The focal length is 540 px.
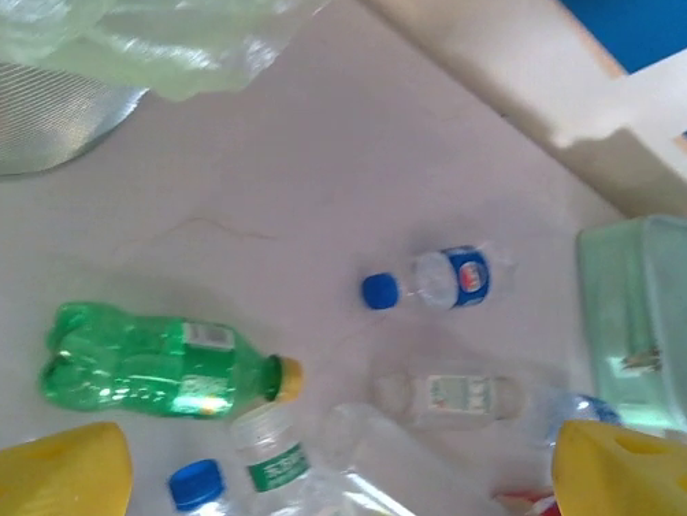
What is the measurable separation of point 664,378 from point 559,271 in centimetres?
16.1

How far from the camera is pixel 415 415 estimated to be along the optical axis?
1.372ft

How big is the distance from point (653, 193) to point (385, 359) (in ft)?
1.79

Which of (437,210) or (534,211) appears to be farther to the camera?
(534,211)

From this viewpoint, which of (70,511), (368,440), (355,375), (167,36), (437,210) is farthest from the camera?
(437,210)

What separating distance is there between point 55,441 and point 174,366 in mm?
229

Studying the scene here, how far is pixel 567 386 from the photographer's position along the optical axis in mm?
626

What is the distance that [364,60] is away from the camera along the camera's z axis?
53.9 cm

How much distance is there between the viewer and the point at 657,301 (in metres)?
0.61

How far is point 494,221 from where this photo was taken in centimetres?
61.0

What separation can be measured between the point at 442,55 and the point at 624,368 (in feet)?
1.38

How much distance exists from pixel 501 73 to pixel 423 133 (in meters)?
0.15

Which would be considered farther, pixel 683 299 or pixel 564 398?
pixel 683 299

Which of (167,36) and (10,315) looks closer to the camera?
(167,36)

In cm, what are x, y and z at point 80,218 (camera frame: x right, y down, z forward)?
(-17.2, -2.6, 34.6)

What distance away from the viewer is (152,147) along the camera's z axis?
0.39 meters

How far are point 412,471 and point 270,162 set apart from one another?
267mm

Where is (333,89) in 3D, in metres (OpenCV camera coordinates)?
(-0.010, -0.159, 0.505)

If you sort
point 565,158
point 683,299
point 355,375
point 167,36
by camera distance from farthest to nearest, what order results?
point 565,158
point 683,299
point 355,375
point 167,36

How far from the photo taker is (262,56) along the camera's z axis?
0.17m

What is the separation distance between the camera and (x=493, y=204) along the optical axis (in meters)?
0.62

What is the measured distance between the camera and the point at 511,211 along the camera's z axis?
0.63 metres

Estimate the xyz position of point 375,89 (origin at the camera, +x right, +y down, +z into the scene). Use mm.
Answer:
(32, -170, 540)
